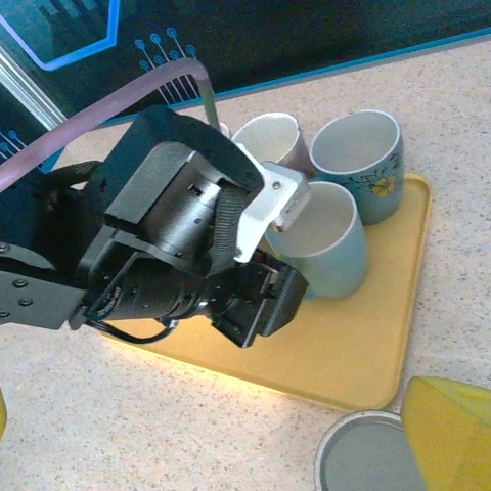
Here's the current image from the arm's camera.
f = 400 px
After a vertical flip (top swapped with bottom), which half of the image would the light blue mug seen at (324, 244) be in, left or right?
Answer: right
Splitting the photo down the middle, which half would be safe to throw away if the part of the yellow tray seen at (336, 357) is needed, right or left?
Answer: left
